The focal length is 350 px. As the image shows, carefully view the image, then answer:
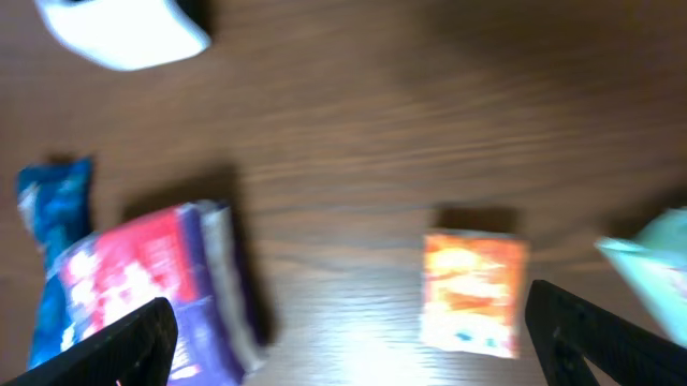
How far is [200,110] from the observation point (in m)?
0.28

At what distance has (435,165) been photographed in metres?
0.24

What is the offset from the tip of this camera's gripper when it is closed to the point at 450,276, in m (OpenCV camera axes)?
(0.068, 0.017, 0.119)

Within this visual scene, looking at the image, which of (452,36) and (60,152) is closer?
(452,36)

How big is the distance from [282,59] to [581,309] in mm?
243

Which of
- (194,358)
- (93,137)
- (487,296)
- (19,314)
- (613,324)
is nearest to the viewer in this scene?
(613,324)

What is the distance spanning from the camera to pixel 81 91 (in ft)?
1.01

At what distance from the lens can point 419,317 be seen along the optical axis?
24.8 centimetres

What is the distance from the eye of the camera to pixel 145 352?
0.268 ft

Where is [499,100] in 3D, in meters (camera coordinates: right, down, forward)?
(0.104, -0.060, 0.226)

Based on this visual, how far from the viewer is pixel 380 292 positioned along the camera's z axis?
253mm

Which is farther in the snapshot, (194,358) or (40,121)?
(40,121)

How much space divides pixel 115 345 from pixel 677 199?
283 millimetres

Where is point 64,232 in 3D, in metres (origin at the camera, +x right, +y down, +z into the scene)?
(-0.231, 0.034, 0.290)

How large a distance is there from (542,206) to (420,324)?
4.54 inches

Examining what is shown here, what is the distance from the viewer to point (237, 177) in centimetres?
27.5

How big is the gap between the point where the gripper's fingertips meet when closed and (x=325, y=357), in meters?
0.20

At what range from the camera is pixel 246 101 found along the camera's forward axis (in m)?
0.27

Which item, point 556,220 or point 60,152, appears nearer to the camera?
point 556,220

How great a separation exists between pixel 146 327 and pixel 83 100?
31.2cm

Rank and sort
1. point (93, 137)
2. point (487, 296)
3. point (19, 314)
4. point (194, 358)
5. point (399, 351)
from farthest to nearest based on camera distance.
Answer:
point (19, 314) → point (93, 137) → point (399, 351) → point (194, 358) → point (487, 296)

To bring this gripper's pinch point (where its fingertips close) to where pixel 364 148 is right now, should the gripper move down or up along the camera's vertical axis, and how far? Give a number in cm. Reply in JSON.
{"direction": "up", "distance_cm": 6.6}

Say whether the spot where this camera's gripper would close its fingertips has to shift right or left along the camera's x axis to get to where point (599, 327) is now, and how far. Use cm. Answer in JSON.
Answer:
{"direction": "right", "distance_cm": 5.1}

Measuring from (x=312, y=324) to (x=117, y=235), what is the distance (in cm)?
15.5

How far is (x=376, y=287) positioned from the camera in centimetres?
25.4

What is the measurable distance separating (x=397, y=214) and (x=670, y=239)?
15.1cm

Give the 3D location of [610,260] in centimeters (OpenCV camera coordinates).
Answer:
(16.9, 4.3, 21.6)
